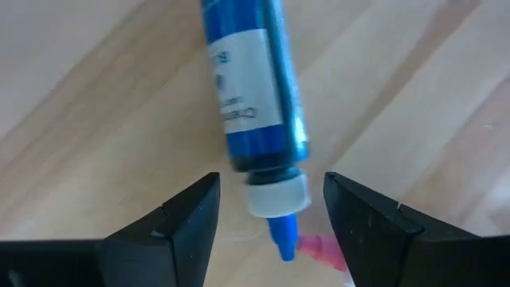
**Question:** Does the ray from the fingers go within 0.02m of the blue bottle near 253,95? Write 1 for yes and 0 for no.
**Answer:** 0

